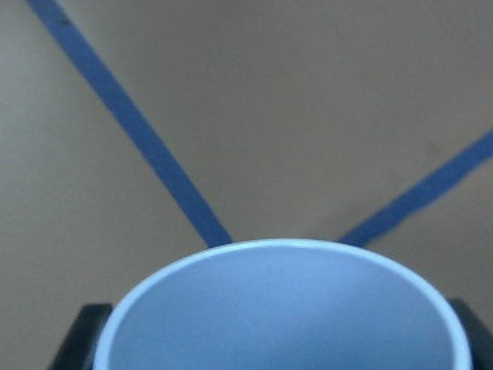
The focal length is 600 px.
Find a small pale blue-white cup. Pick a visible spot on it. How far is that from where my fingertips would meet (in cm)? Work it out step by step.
Where the fingertips would meet: at (269, 322), depth: about 16.0 cm
Small pale blue-white cup: at (280, 344), depth: about 14.4 cm
Forward = object depth - fingertip depth = 14.4 - 16.0 = -1.6 cm
Right of the fingertips: about 0.2 cm
Down from the fingertips: about 0.0 cm
Distance = sqrt(forward^2 + right^2 + down^2) = sqrt((-1.6)^2 + 0.2^2 + 0.0^2) = 1.6 cm
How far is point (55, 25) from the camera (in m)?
0.25
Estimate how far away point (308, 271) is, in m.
0.14
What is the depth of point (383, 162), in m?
0.24
